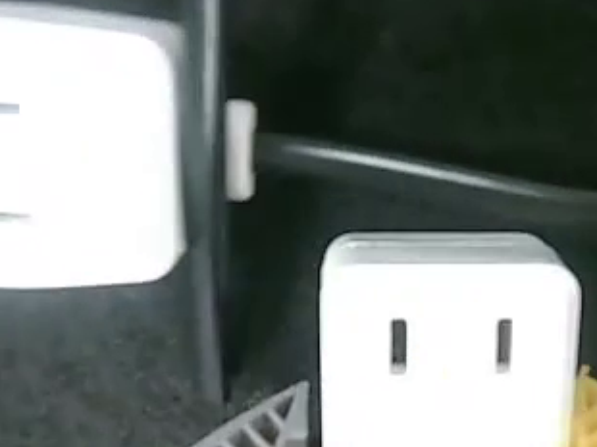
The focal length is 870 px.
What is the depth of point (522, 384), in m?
0.104
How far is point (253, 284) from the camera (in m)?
0.120
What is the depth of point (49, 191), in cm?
9.7
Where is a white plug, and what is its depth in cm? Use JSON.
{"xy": [447, 326], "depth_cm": 10.2}
